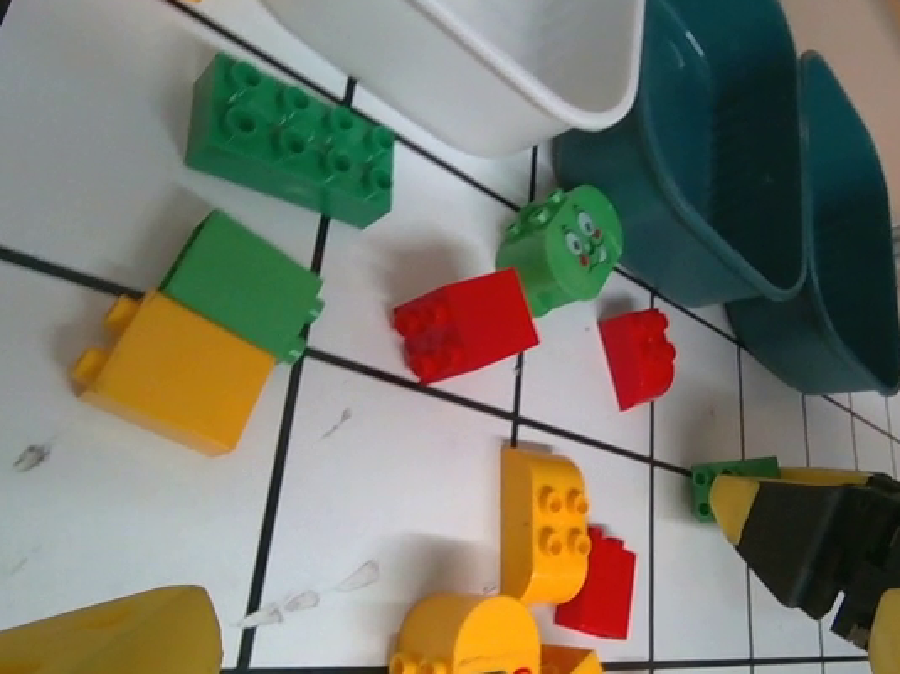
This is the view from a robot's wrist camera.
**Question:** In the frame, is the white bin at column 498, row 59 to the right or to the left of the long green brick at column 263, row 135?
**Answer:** right

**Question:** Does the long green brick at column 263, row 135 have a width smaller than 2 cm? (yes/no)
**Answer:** no

